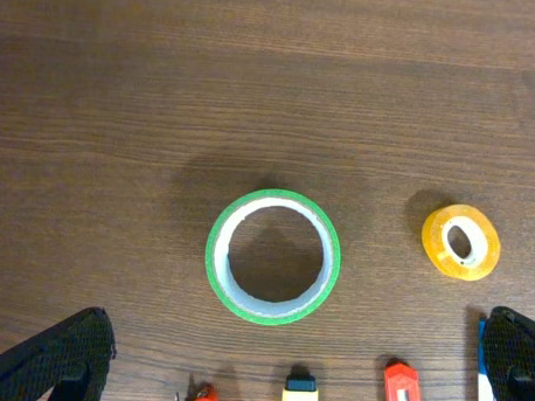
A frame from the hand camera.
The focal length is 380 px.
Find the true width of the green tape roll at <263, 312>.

I'd put it at 0.089 metres.

